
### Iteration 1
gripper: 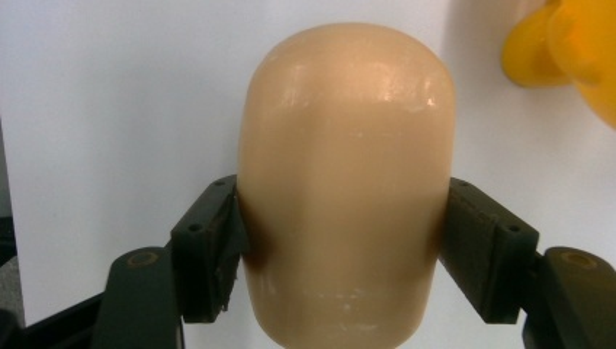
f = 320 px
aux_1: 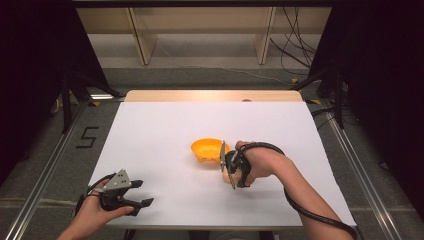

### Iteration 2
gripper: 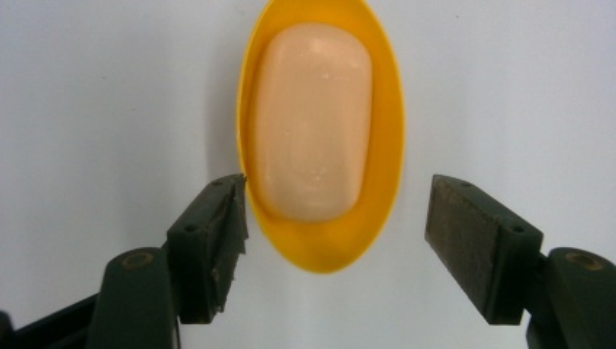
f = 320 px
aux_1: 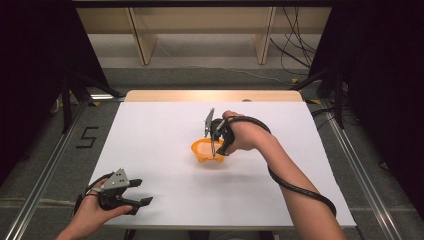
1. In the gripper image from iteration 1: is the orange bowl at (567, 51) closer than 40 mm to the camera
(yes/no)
No.
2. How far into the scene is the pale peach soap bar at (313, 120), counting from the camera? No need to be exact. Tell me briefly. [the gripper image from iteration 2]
Measured from the camera, the pale peach soap bar at (313, 120) is 148 mm away.
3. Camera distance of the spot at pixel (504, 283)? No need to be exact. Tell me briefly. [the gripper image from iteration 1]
The distance between the lens and the spot at pixel (504, 283) is 70 mm.
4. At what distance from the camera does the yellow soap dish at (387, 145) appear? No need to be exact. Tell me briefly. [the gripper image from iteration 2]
The estimated depth of the yellow soap dish at (387, 145) from the camera is 171 mm.
